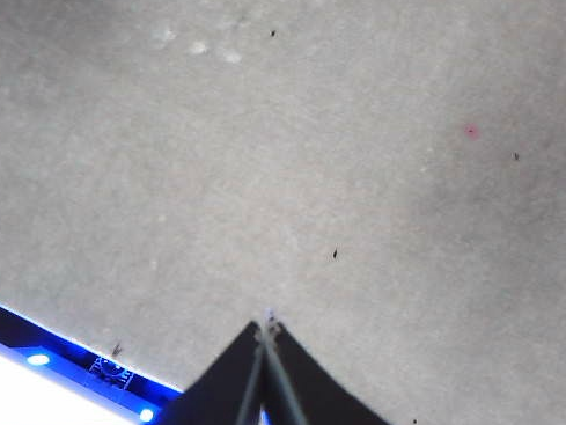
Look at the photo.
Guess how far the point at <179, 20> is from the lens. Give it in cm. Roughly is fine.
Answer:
That's 39 cm.
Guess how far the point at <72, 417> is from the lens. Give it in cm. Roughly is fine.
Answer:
That's 35 cm.
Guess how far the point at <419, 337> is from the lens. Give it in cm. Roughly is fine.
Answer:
That's 37 cm.
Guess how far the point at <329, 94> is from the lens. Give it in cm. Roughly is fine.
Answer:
That's 39 cm.
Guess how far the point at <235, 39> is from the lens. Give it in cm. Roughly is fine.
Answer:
That's 39 cm.
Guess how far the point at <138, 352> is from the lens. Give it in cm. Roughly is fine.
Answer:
That's 35 cm.
